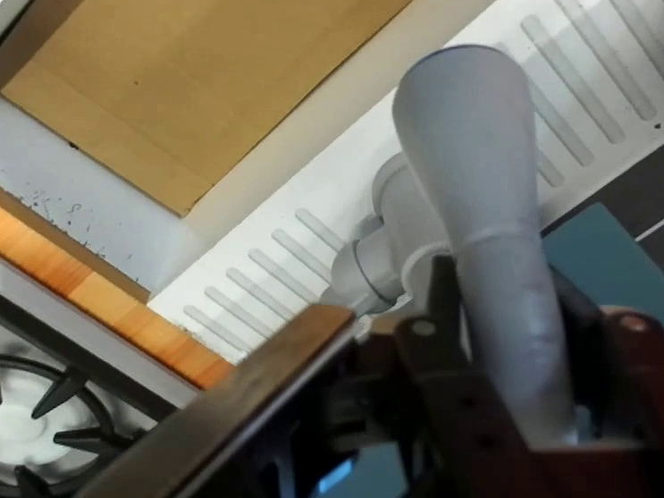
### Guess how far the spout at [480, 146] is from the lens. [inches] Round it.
6 in

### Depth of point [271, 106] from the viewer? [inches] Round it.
16 in

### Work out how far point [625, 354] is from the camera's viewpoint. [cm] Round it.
11 cm

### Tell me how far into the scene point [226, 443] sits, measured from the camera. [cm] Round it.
9 cm

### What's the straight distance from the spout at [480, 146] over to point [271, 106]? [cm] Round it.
28 cm

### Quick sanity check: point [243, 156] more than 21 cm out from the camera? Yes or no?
yes

